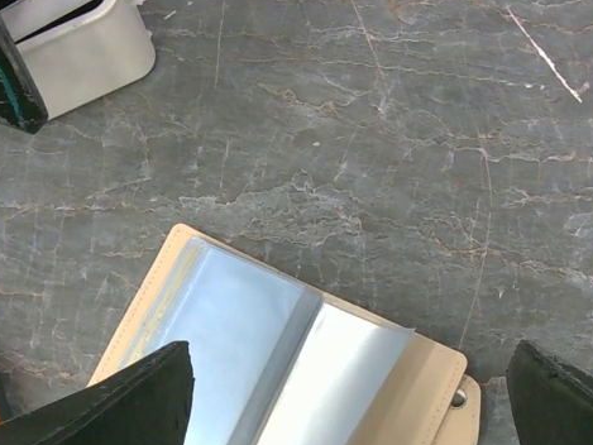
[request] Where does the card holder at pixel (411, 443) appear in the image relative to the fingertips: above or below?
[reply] below
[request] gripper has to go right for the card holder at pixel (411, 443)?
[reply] yep
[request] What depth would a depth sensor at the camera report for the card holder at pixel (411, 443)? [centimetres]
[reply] around 24.0 cm
